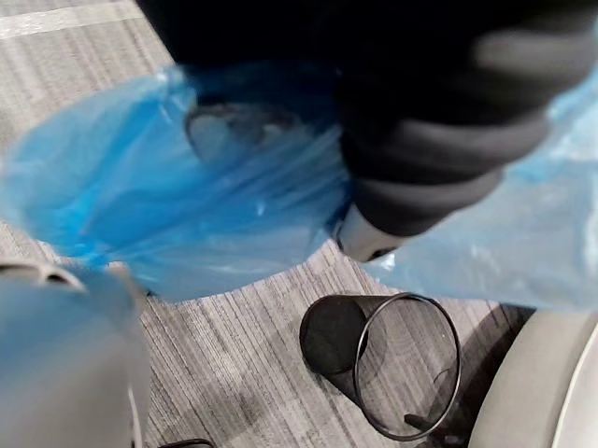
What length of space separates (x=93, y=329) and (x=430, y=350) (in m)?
0.849

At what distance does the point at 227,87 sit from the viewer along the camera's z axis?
0.071 meters

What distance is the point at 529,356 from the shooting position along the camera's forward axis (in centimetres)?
62.8

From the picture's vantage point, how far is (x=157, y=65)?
0.553 meters

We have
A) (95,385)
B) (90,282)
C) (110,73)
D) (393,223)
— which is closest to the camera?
(393,223)

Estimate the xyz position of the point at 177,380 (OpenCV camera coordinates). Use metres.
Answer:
(-0.234, 0.266, 0.507)

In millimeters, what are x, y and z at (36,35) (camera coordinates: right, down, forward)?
(-463, -337, 470)

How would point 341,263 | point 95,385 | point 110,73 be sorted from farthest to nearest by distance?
point 341,263 > point 110,73 > point 95,385

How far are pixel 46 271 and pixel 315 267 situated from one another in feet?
1.804

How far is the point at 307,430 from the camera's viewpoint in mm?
606

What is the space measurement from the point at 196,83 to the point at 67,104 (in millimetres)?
589

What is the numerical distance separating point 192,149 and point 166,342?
52.8 cm

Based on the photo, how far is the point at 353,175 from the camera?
6.5 centimetres

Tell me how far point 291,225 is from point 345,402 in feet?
2.258

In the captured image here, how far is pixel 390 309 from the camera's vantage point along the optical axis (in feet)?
2.436

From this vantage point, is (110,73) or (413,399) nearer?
(110,73)

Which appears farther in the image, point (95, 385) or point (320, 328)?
point (320, 328)

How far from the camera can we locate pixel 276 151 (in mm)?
82

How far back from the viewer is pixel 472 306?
0.889 metres

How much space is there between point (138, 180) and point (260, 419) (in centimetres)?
61.2

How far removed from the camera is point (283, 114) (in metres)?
0.076

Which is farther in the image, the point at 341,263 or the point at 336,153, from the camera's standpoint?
the point at 341,263

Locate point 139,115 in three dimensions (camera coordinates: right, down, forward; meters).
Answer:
(-0.054, -0.037, 0.090)
